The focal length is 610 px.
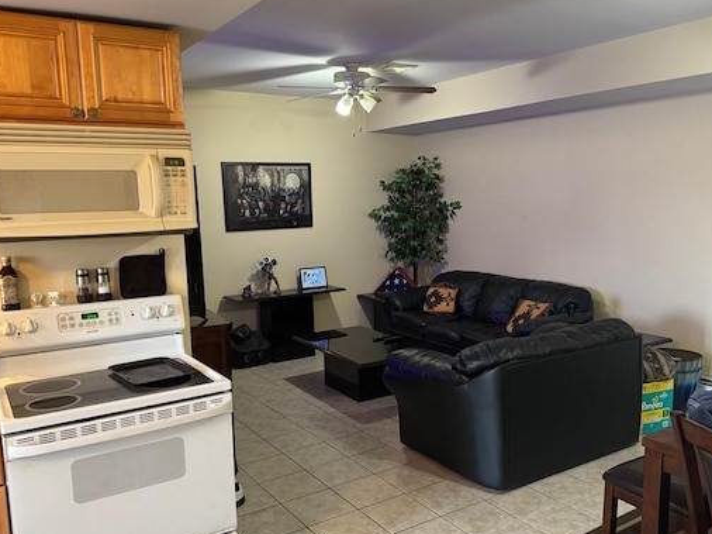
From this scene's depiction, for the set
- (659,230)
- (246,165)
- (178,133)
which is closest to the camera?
(178,133)

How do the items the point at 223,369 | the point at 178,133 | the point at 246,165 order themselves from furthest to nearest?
1. the point at 246,165
2. the point at 223,369
3. the point at 178,133

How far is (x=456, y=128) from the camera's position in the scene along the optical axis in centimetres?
673

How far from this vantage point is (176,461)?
7.39 feet

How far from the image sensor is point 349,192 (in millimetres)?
6916

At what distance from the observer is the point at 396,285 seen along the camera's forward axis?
719 centimetres

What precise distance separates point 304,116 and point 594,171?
300 centimetres

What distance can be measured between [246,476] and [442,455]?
1.17m

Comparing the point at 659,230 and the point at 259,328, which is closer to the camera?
the point at 659,230

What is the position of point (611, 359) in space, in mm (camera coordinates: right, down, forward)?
(1485, 540, 3507)

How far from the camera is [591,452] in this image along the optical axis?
360 cm

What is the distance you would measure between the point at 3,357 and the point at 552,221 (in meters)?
4.73

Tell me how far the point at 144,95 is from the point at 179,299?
2.90 ft

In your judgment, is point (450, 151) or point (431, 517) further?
point (450, 151)

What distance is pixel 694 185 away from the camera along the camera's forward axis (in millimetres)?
4612

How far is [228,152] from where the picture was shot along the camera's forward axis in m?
6.13

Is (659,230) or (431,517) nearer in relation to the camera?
(431,517)

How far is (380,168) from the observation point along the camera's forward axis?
7.11 m

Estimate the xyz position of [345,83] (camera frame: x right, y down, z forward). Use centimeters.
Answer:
(-8, -144, 488)

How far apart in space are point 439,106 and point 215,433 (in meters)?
4.45

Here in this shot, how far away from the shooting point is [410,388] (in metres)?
3.63

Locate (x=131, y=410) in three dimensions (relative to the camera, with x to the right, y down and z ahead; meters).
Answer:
(-0.78, 0.50, 2.13)

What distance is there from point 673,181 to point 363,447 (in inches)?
124
